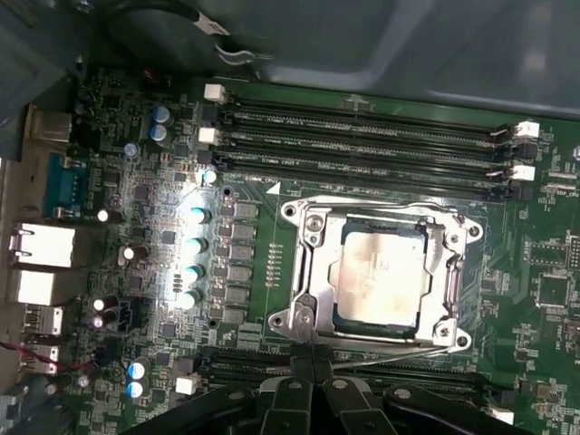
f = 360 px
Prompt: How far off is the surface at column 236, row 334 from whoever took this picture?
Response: 7.2 inches

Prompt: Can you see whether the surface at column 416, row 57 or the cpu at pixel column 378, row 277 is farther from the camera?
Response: The cpu at pixel column 378, row 277

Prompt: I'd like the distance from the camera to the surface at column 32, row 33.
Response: 4.5 inches

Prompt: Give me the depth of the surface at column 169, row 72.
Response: 7.2 inches

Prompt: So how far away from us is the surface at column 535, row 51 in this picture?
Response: 5.2 inches

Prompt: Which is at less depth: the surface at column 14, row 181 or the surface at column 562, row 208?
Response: The surface at column 14, row 181

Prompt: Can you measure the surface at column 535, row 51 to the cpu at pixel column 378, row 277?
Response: 4.4 inches

